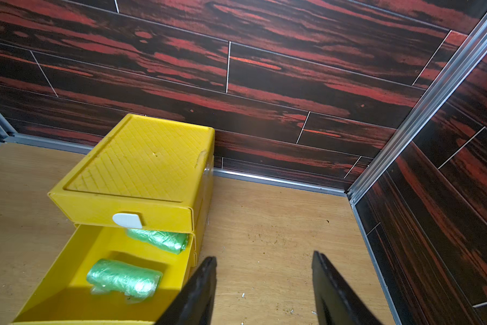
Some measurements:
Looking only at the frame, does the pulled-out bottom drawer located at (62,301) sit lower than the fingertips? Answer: Yes.
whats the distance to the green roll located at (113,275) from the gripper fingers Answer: Close to 32.5cm.
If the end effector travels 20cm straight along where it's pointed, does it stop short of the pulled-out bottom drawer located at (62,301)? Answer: No
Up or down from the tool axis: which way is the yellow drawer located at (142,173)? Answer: Move the gripper down.
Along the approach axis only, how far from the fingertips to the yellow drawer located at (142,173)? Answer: That'd be 19.3cm.
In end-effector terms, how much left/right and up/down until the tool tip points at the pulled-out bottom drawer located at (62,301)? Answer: You'd go 30.6cm left and 21.8cm down.
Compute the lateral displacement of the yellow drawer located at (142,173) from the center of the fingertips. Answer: I'd say 19.5cm left.
